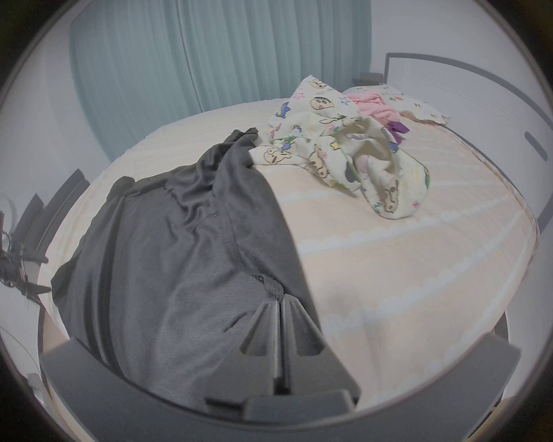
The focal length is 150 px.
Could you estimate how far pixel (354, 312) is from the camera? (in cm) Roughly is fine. 10 centimetres
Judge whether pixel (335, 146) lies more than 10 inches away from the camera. no
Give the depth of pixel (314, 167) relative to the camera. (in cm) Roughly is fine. 21 centimetres
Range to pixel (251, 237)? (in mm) 149 millimetres
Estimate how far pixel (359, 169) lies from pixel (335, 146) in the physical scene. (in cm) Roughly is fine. 5 centimetres
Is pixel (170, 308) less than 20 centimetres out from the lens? yes
